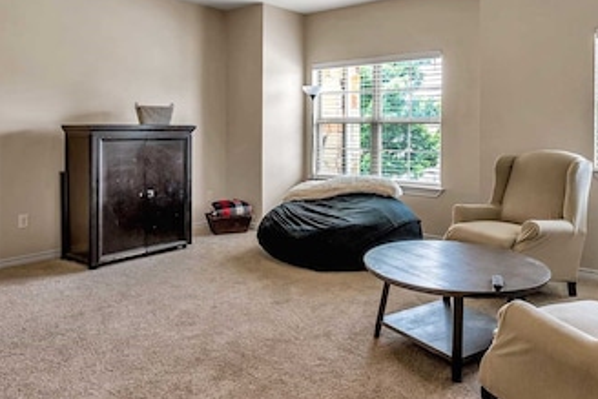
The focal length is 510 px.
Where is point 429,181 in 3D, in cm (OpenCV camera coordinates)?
(137, -22, 532)

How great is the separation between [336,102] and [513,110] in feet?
7.38

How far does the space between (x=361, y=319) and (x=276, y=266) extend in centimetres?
133

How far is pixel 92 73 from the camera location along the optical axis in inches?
189

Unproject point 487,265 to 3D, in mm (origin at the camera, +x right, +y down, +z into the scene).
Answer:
(997, 330, 2717)

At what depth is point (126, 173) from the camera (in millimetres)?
4550

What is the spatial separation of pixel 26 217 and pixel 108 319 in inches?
71.9

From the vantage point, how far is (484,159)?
177 inches

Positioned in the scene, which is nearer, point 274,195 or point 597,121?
point 597,121

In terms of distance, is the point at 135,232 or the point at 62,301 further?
the point at 135,232

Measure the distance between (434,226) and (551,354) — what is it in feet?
12.2

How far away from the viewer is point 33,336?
307 cm

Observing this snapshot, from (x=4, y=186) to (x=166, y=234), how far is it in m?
1.41

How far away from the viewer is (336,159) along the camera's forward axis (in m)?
6.08

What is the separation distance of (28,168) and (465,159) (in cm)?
402

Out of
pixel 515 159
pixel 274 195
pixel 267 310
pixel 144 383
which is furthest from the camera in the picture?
pixel 274 195

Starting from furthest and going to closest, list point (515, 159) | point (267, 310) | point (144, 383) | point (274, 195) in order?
point (274, 195) → point (515, 159) → point (267, 310) → point (144, 383)

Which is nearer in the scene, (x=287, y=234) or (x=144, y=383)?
(x=144, y=383)

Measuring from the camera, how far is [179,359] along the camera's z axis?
2746 millimetres

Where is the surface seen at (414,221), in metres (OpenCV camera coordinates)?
(1.04, 0.17, 4.58)

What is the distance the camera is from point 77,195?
456cm

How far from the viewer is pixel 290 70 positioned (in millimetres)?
5995

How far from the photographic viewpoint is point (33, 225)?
4616 millimetres
